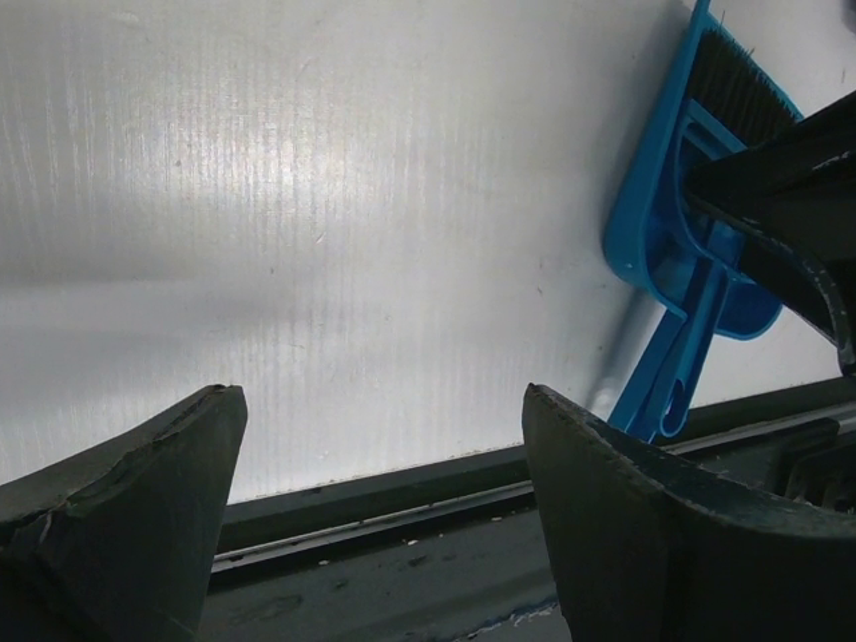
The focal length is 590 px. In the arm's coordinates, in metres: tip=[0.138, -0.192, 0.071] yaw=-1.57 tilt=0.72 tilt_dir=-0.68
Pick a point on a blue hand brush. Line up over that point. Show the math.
Blue hand brush: pixel (721, 110)
Where the gripper would land: (308, 332)
Error right in the picture: about 0.174 m
Error up in the picture: about 0.072 m
Picture right, in the arm's axes = (cos(yaw), sin(yaw)) = (cos(-1.57), sin(-1.57)) = (0.001, -1.000)
Picture up, in the arm's axes = (-sin(yaw), cos(yaw)) = (1.000, 0.001)
Move = error right * picture right + error up * picture up = 0.174 * (0.001, -1.000) + 0.072 * (1.000, 0.001) = (0.072, -0.174) m
Target = tip + move = (0.138, -0.192) + (0.072, -0.174) = (0.210, -0.366) m
Distance to move = sqrt(0.072^2 + (-0.174)^2) = 0.188 m
Already lined up (within 0.02 m)? 0.188 >= 0.02, so no
